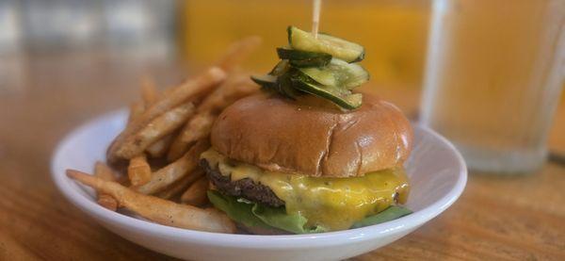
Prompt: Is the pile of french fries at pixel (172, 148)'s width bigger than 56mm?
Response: Yep

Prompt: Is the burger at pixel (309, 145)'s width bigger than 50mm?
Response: Yep

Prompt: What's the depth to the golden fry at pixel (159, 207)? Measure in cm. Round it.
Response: ~43cm

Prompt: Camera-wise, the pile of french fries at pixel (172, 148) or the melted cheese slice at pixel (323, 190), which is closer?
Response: The melted cheese slice

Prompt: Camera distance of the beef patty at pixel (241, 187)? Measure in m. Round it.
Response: ~0.43m

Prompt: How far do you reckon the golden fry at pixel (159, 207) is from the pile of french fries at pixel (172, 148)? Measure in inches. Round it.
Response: ~3in

